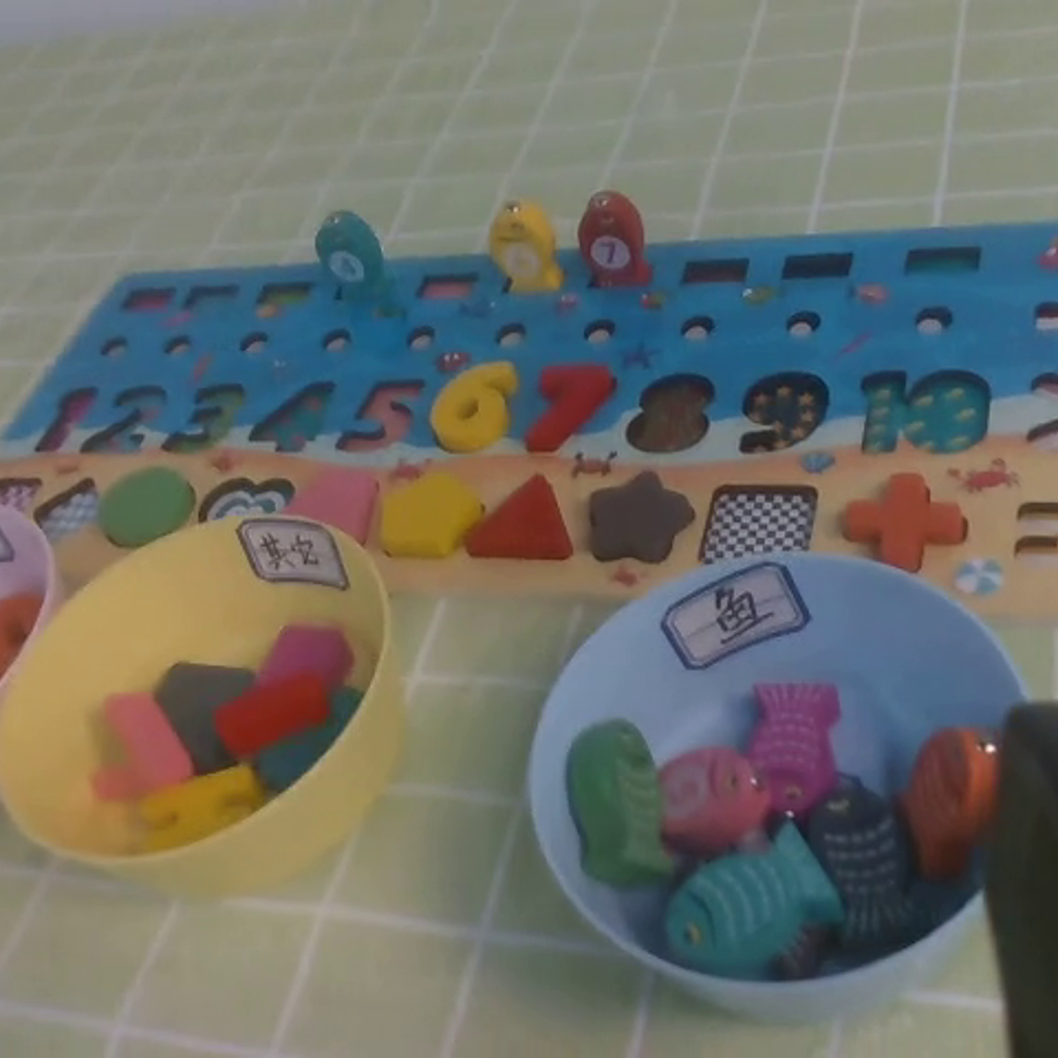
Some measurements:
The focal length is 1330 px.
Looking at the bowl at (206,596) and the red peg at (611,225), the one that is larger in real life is the bowl.
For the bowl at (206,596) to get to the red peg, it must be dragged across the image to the right.
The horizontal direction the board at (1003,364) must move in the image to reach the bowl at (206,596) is left.
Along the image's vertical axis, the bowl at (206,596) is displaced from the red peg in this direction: down.
